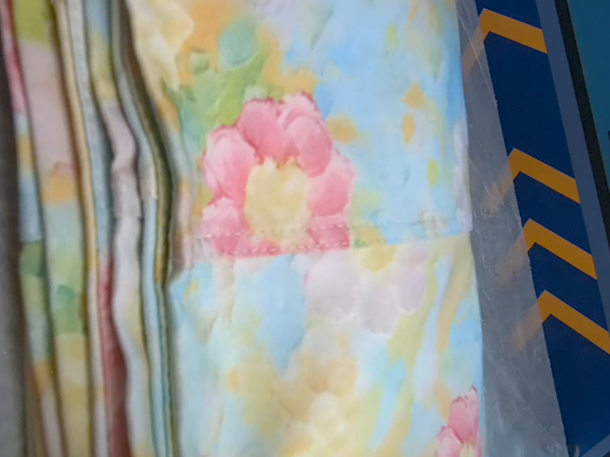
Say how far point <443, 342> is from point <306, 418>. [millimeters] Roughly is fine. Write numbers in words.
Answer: Eighty-two millimetres
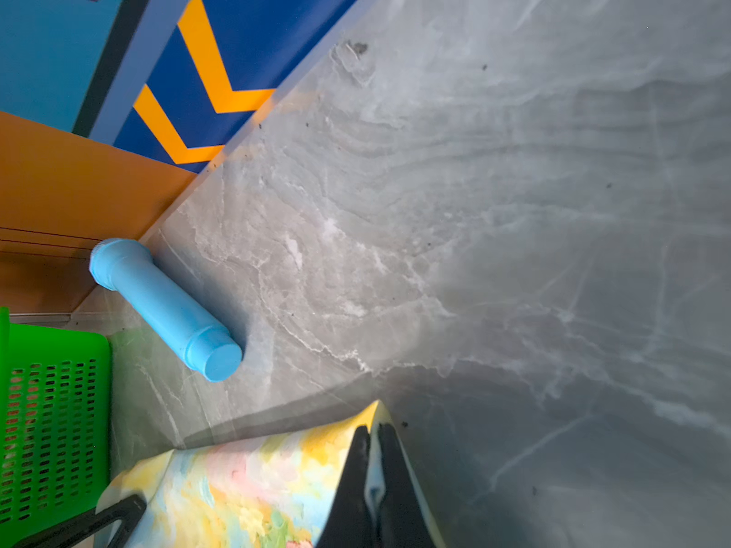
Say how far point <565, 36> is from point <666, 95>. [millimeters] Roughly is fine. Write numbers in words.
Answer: Thirty-seven millimetres
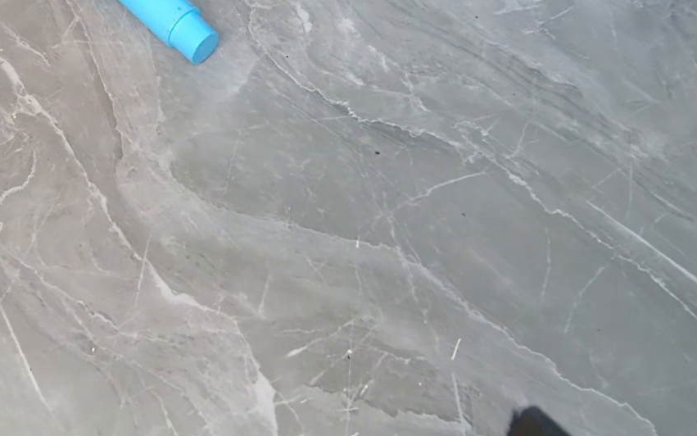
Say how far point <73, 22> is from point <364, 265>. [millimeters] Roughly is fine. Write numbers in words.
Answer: Two hundred forty-three millimetres
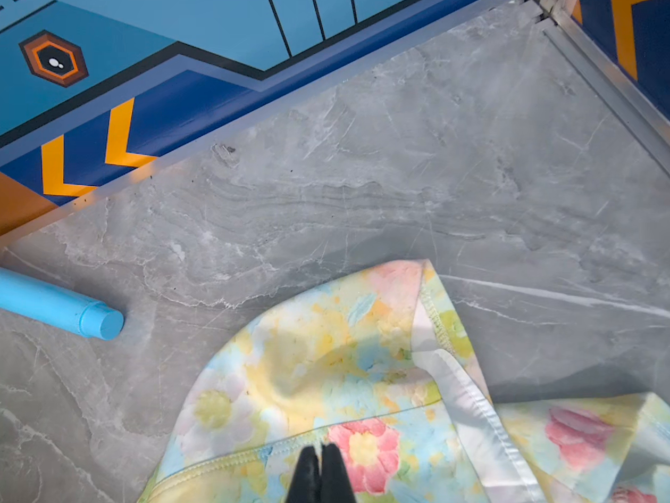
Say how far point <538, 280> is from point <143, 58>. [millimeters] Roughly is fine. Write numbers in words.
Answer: Three hundred seventy-one millimetres
